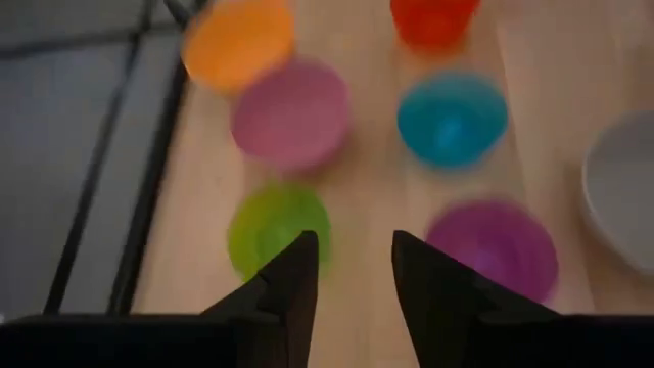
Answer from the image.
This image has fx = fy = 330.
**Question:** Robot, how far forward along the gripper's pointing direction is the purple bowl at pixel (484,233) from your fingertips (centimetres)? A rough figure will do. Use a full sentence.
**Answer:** Along the tool axis, the purple bowl at pixel (484,233) sits beyond the tool tip by 22 centimetres.

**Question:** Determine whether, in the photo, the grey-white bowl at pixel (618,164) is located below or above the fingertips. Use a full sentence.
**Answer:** In the photo, the grey-white bowl at pixel (618,164) is above the fingertips.

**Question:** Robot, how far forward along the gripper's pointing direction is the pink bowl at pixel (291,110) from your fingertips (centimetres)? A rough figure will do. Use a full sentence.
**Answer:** Along the tool axis, the pink bowl at pixel (291,110) sits beyond the tool tip by 33 centimetres.

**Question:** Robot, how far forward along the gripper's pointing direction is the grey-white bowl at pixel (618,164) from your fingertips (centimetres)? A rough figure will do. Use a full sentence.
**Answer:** Along the tool axis, the grey-white bowl at pixel (618,164) sits beyond the tool tip by 24 centimetres.

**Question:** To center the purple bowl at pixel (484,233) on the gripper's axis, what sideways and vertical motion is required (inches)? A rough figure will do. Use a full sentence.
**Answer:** The alignment correction needed for the purple bowl at pixel (484,233) in the gripper frame is 6 inches to the right and 4 inches down.

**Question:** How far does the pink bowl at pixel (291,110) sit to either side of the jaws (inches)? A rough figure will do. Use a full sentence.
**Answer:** The left/right gap between the gripper fingers and the pink bowl at pixel (291,110) measures 2 inches to the left.

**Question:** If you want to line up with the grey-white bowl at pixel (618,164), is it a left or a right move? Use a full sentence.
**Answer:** Compared with the jaws, the grey-white bowl at pixel (618,164) is off to the right.

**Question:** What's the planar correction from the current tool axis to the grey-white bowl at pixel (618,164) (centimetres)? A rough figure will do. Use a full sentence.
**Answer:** To center the grey-white bowl at pixel (618,164) on the tool axis, the gripper moves 30 centimetres to the right and 4 centimetres down.

